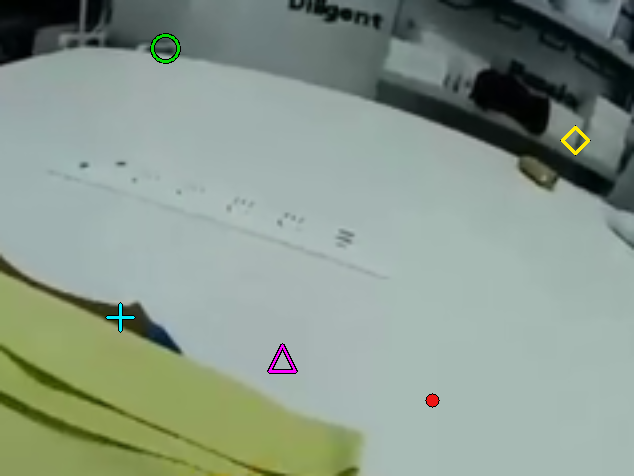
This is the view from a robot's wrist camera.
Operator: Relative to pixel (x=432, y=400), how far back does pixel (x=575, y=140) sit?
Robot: Approx. 156.8 centimeters.
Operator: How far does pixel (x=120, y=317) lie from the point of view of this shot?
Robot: Approx. 19.4 centimeters.
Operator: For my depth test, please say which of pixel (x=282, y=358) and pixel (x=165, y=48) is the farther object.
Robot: Pixel (x=165, y=48).
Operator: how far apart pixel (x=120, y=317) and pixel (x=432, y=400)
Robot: Approx. 16.6 centimeters.
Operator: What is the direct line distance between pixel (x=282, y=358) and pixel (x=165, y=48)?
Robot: Approx. 192.8 centimeters.
